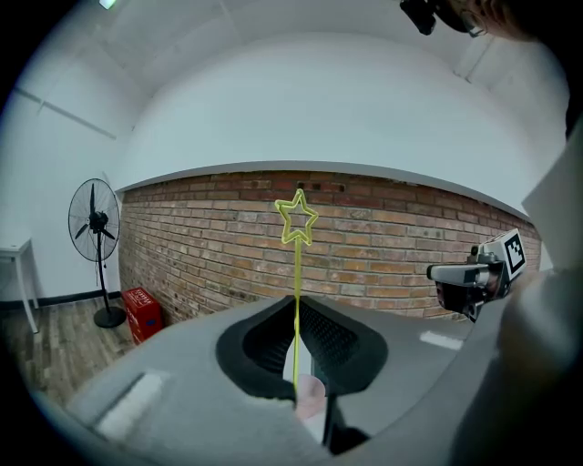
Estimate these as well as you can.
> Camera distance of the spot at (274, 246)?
About 644 mm
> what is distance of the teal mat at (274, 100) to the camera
No teal mat in view, so I can't say.
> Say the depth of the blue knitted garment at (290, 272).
I'd need a view that shows the blue knitted garment, and this one doesn't.
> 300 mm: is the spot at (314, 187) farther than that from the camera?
Yep
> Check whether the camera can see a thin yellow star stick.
Yep
